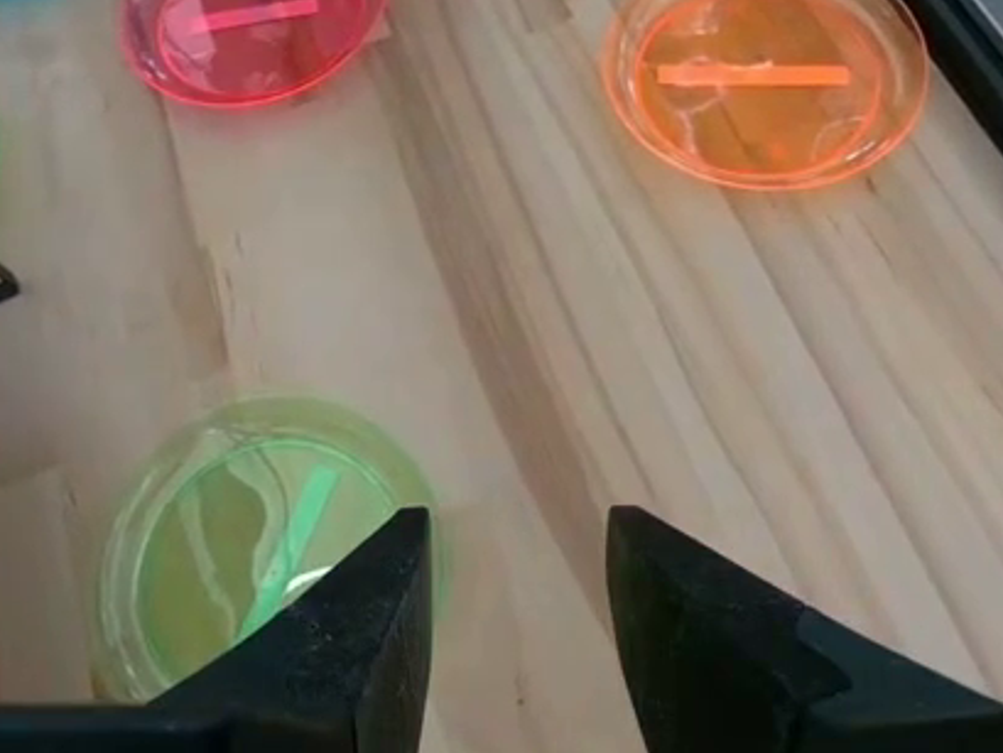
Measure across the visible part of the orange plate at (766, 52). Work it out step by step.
Actual size ≈ 16.3 cm
Opposite edges: (604, 71), (928, 71)
Size in pixels = 928 - 604 = 324 px
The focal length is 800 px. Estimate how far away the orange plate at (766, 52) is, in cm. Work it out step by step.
Depth = focal length * actual size / size in pixels = 800 * 16.3 / 324 = 40.2 cm
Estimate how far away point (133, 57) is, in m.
0.46
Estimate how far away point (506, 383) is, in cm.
37.0
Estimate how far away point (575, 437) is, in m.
0.36
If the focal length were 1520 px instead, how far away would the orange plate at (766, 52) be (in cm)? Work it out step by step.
Depth = focal length * actual size / size in pixels = 1520 * 16.3 / 324 = 76.5 cm
